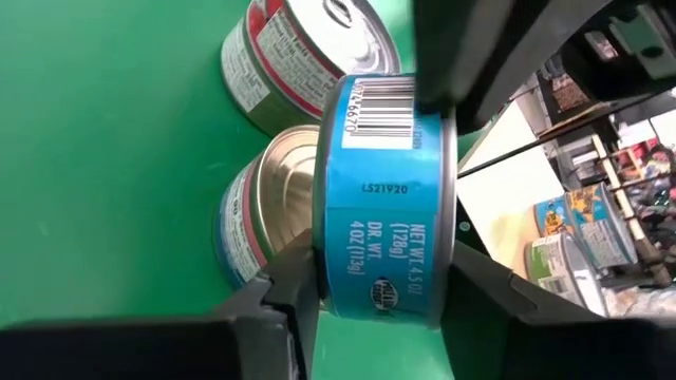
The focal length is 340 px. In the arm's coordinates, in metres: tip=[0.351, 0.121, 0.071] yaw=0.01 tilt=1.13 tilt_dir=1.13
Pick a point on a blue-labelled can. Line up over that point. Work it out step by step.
Blue-labelled can: at (386, 190)
Where the gripper would land: (250, 296)
Error right in the image ≈ -0.022 m (measured parallel to the ground, though from here the point appears right of the landing spot)
Error up in the image ≈ -0.001 m
Image right, in the arm's axes = (cos(yaw), sin(yaw)) = (cos(0.01), sin(0.01)) = (1.000, 0.010)
Image up, in the arm's axes = (-sin(yaw), cos(yaw)) = (-0.010, 1.000)
Move = error right · image right + error up · image up = -0.022 · (1.000, 0.010) + (-0.001) · (-0.010, 1.000) = (-0.022, -0.001) m
New position = tip + move = (0.351, 0.121) + (-0.022, -0.001) = (0.329, 0.120) m
Distance to move = √((-0.022)² + (-0.001)²) = 0.022 m
Lined up already (within 0.02 m)? 0.022 ≥ 0.02, so no
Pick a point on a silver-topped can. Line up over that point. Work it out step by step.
Silver-topped can: at (264, 201)
Where the gripper would land: (250, 296)
Error right in the image ≈ -0.025 m (measured parallel to the ground, though from here the point appears right of the landing spot)
Error up in the image ≈ 0.019 m
Image right, in the arm's axes = (cos(yaw), sin(yaw)) = (cos(0.01), sin(0.01)) = (1.000, 0.010)
Image up, in the arm's axes = (-sin(yaw), cos(yaw)) = (-0.010, 1.000)
Move = error right · image right + error up · image up = -0.025 · (1.000, 0.010) + 0.019 · (-0.010, 1.000) = (-0.025, 0.019) m
New position = tip + move = (0.351, 0.121) + (-0.025, 0.019) = (0.326, 0.140) m
Distance to move = √((-0.025)² + 0.019²) = 0.031 m
Lined up already (within 0.02 m)? 0.031 ≥ 0.02, so no
